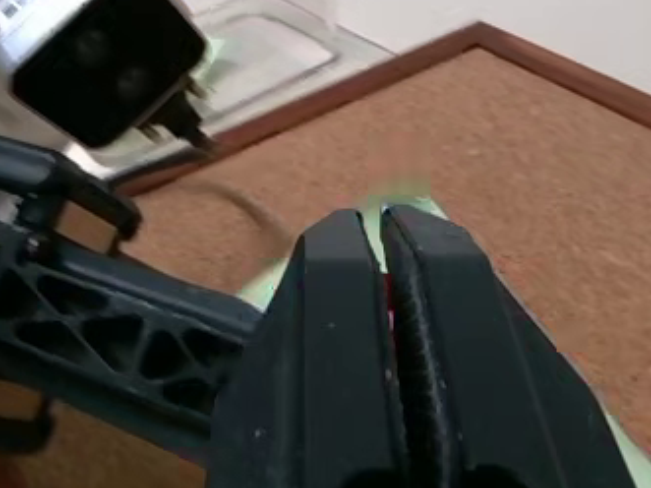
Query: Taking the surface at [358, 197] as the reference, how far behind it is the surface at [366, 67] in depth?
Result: 0.092 m
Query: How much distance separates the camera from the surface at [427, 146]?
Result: 0.315 m
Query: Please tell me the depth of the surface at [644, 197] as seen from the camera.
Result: 0.277 m
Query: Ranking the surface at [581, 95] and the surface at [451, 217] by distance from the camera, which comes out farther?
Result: the surface at [581, 95]
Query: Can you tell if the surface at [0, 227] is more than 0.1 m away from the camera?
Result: yes
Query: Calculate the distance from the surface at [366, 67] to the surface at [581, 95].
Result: 0.108 m
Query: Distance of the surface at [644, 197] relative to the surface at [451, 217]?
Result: 0.068 m
